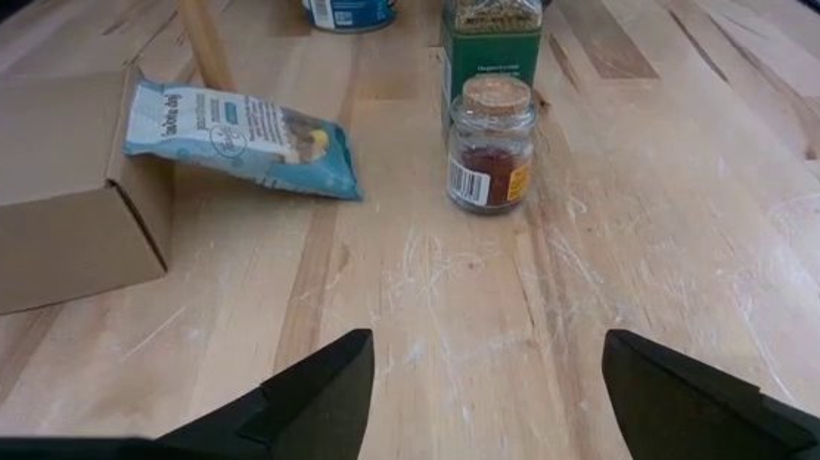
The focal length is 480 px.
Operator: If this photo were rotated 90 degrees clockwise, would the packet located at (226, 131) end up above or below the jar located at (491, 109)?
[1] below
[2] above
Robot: [2] above
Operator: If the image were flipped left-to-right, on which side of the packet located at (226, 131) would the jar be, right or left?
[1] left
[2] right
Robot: [1] left
